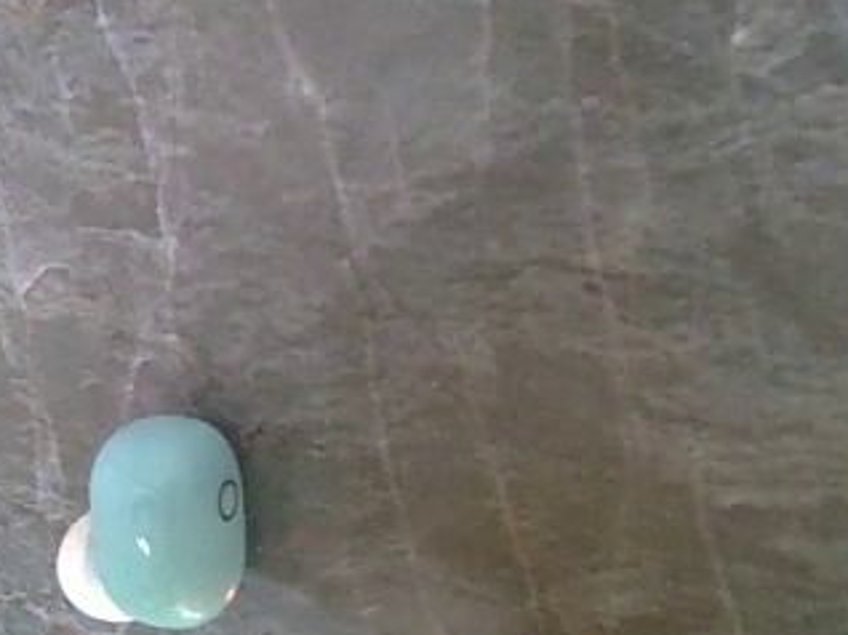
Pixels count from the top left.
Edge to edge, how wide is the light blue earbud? 0.6 in
